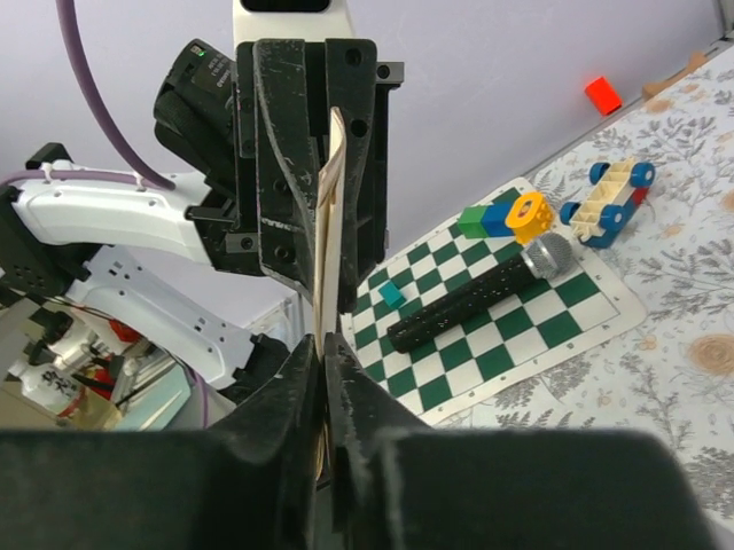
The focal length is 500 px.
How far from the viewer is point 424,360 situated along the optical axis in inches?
23.91

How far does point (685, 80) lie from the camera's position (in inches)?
26.94

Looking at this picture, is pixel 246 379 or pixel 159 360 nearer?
pixel 246 379

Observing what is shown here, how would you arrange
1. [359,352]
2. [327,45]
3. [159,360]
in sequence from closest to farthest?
[327,45], [359,352], [159,360]

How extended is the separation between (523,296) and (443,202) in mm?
304

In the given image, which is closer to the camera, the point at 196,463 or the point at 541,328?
the point at 196,463

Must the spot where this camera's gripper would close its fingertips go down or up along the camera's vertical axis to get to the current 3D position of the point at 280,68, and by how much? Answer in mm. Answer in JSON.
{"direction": "up", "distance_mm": 106}

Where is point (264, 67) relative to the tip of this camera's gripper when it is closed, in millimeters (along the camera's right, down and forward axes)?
(-29, -106, 55)

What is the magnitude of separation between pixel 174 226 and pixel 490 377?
355 mm

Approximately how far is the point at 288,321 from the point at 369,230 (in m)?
0.640

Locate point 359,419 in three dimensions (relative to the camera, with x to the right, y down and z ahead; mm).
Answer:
(-1, 24, 81)

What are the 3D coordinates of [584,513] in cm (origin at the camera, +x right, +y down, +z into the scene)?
(1.3, 1.4, 3.1)

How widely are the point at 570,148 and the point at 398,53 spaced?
28.4cm

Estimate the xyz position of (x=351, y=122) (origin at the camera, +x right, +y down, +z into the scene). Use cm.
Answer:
(-0.7, -6.3, 20.5)

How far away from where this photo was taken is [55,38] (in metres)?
0.613

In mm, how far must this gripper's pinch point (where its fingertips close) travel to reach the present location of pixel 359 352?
547

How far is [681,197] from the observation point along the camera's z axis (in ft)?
1.825

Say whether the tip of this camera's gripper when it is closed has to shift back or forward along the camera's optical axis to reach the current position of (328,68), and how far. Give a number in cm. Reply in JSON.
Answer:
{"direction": "forward", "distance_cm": 5.8}

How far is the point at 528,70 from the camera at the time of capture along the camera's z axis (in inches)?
29.43

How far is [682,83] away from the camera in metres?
0.684

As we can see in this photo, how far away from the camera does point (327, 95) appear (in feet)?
0.686

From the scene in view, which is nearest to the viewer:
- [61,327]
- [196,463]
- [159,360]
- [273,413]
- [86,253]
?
[196,463]

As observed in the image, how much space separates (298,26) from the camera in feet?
0.739

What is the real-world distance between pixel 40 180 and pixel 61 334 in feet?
3.771

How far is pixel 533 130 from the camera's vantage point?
80.2cm

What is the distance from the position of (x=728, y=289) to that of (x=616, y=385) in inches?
5.08

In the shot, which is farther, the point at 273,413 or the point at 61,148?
the point at 61,148
